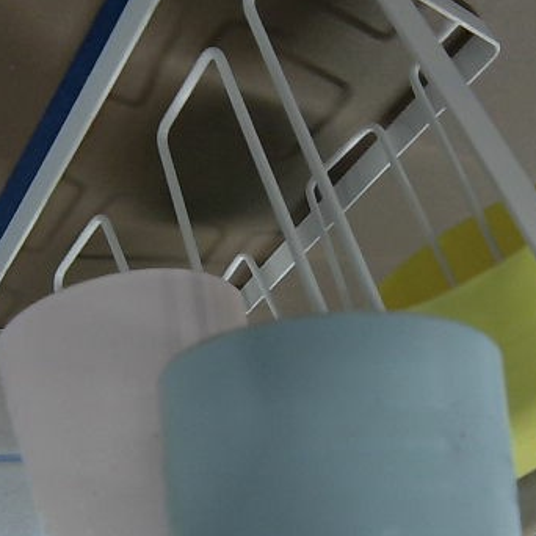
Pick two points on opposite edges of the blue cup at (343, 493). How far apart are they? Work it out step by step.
True span ≈ 6.0 cm
Endpoints: (169, 506), (515, 482)
Span in pixels = √((515 − 169)² + (506 − 482)²) = 347 px
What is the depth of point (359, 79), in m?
0.274
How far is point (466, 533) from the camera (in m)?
0.111
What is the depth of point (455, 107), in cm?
19.2
